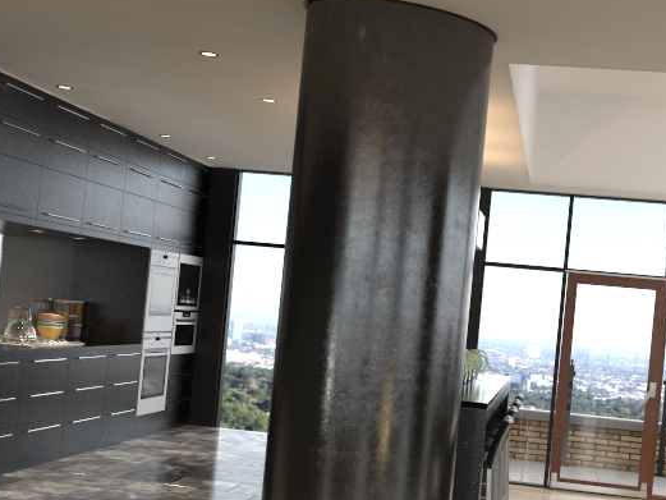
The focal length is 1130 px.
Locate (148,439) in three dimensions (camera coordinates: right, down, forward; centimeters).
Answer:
(-157, 162, 965)

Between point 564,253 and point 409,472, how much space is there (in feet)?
20.6

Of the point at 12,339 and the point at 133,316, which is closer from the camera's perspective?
the point at 12,339

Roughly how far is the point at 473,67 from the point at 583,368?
612 centimetres

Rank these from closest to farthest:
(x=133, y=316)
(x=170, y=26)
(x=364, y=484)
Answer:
1. (x=364, y=484)
2. (x=170, y=26)
3. (x=133, y=316)

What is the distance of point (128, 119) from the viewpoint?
8.45m

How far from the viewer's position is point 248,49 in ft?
18.5

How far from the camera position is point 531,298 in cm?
1048

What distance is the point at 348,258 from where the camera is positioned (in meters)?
4.44

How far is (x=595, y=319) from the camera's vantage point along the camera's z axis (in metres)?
10.3

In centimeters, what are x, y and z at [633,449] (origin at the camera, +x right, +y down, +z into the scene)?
(274, 182, 1013)

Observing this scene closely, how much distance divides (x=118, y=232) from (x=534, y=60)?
14.8 feet

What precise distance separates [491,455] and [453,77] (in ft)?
8.21

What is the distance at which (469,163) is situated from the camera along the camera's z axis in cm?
472

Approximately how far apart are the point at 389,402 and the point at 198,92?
3178 mm

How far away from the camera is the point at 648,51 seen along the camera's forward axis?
489cm

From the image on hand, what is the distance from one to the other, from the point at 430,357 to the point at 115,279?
5.58 m

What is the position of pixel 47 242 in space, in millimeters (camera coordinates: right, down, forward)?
(-2309, -57, 9263)

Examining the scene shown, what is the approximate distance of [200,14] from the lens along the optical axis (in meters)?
5.05

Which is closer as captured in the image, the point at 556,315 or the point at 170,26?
the point at 170,26

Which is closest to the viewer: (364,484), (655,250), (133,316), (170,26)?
(364,484)

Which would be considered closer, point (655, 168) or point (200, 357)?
point (655, 168)

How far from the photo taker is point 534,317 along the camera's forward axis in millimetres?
10468
